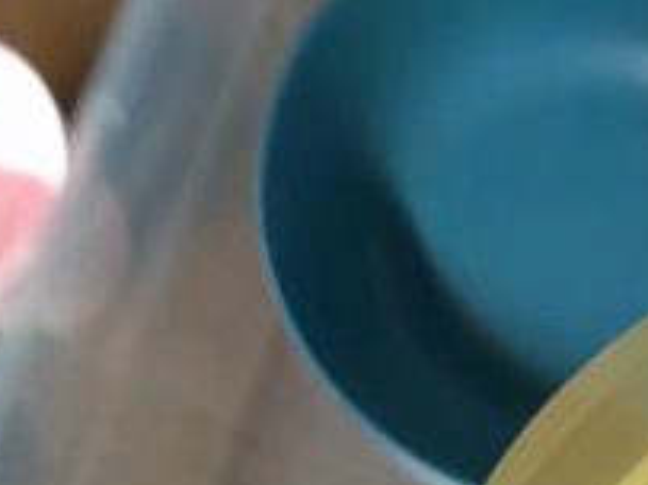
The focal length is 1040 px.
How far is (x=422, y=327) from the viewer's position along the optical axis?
29.4 centimetres

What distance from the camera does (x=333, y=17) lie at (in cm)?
25.9

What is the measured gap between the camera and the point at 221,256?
361 millimetres

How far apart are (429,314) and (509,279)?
0.084 ft

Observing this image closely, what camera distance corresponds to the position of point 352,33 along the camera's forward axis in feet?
0.88

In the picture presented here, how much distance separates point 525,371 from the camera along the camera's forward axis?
0.29m

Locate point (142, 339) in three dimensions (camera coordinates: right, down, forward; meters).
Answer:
(-0.061, 0.034, 0.358)

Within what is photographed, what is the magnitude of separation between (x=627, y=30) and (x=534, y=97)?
3.2cm

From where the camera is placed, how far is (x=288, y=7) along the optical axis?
0.38 metres

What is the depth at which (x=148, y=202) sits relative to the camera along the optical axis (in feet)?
1.14

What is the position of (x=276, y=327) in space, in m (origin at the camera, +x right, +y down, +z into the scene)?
(-0.015, 0.029, 0.351)

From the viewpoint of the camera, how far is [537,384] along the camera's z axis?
0.29m

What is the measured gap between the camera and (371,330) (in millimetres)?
277

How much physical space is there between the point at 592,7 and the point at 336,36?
78mm

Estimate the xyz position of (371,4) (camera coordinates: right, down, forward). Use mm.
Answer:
(13, -58, 266)
